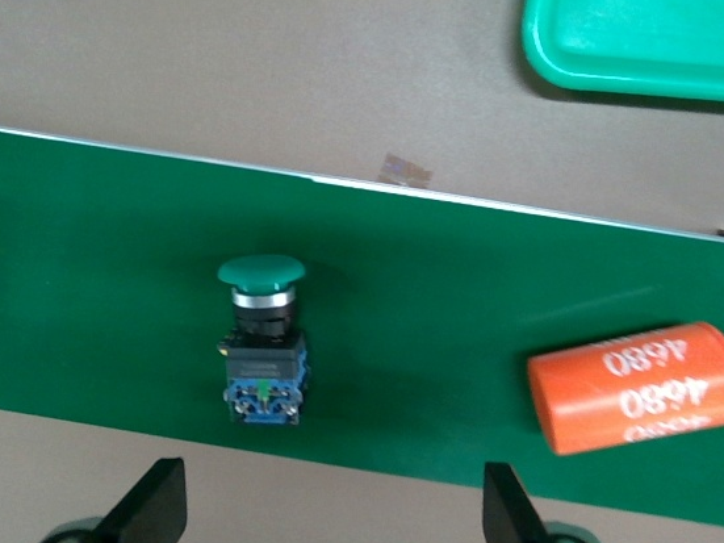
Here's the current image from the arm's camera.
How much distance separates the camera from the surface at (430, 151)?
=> 0.299 m
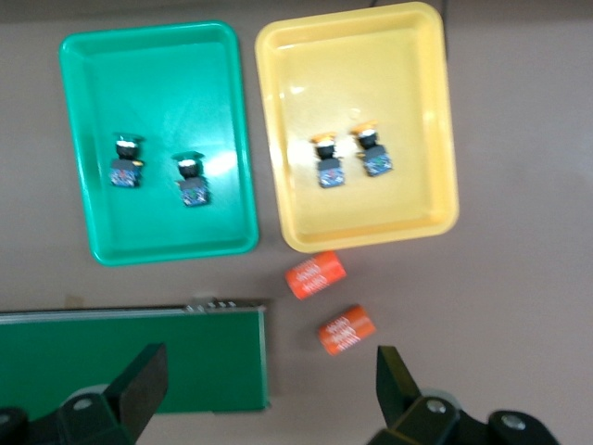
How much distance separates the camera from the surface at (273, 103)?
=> 0.525 m
